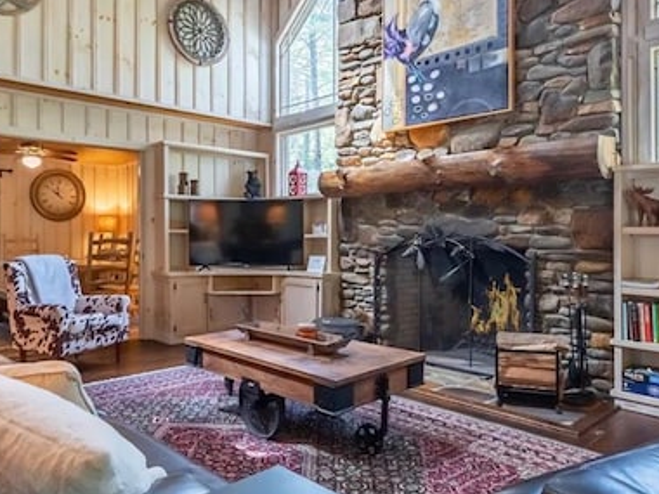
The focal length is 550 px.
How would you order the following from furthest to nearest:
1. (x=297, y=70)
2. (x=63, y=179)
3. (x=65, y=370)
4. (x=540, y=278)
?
(x=63, y=179) → (x=297, y=70) → (x=540, y=278) → (x=65, y=370)

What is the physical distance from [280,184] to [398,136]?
209 centimetres

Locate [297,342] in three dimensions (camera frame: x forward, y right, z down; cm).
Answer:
(299, -17, 52)

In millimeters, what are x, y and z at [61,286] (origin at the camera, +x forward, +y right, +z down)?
(4673, -2260, 339)

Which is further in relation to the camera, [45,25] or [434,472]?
[45,25]

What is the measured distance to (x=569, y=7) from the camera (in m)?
3.65

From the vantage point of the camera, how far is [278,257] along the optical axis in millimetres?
5672

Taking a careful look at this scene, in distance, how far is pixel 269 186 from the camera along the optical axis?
21.2ft

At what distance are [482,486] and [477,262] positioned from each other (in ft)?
7.50

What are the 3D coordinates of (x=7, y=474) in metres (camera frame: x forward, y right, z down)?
(0.97, -0.57, 0.40)

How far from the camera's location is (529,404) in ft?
11.0

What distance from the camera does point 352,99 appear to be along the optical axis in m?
5.12

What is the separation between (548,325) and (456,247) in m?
0.92

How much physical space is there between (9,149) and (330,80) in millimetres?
4629

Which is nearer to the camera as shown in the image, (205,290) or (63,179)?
(205,290)

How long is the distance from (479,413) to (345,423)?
2.69 feet

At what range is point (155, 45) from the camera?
5620mm

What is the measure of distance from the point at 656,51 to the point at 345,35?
270 centimetres

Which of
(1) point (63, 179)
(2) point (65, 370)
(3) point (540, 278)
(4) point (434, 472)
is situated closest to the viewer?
(2) point (65, 370)

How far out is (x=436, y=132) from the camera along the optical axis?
4424 mm

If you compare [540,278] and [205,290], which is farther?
[205,290]

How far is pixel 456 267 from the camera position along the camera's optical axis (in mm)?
4452

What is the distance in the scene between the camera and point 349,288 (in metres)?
5.16
